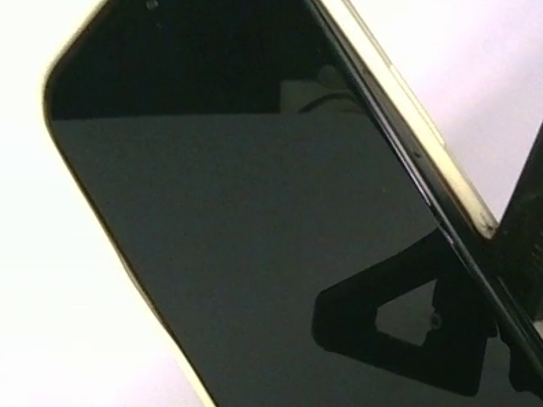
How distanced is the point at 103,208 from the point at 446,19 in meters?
0.376

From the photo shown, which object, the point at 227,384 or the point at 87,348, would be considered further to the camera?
the point at 87,348

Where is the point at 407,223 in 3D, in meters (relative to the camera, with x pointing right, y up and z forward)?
(0.024, -0.003, 0.103)

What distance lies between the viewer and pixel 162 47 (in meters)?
0.126

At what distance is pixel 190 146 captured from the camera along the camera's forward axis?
12.8cm

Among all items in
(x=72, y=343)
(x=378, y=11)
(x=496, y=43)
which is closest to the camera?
(x=72, y=343)

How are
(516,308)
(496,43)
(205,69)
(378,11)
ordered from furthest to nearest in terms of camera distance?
(496,43), (378,11), (205,69), (516,308)

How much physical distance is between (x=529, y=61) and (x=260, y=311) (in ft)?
1.422

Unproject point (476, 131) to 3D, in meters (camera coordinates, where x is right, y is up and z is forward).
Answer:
(0.167, 0.059, 0.470)

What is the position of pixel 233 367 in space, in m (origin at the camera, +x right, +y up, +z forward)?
(-0.008, -0.037, 0.135)

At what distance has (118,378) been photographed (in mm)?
412

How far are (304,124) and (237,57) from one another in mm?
19

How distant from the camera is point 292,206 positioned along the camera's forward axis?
4.59 inches

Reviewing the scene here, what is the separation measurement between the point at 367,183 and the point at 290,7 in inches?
1.35

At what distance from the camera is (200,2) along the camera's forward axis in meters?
0.119

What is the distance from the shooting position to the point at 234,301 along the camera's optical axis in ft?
0.427

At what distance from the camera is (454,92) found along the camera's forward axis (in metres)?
0.458

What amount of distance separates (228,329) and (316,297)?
2.6 cm

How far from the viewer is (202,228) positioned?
5.15 inches

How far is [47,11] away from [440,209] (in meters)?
0.338

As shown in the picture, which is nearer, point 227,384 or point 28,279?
point 227,384

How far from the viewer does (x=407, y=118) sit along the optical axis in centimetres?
10.4

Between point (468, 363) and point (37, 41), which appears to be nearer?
point (468, 363)
